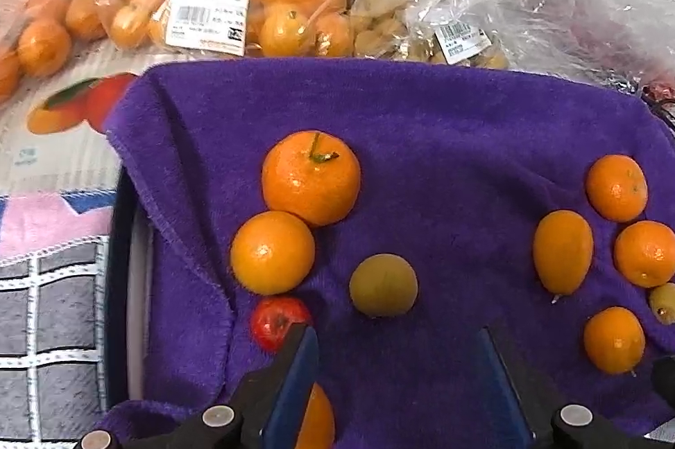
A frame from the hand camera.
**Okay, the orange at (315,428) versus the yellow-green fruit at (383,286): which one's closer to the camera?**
the orange

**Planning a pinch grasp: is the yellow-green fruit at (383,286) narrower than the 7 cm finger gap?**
yes

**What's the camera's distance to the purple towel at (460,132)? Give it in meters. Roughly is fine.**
0.24 m

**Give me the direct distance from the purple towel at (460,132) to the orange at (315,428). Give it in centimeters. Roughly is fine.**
18 cm

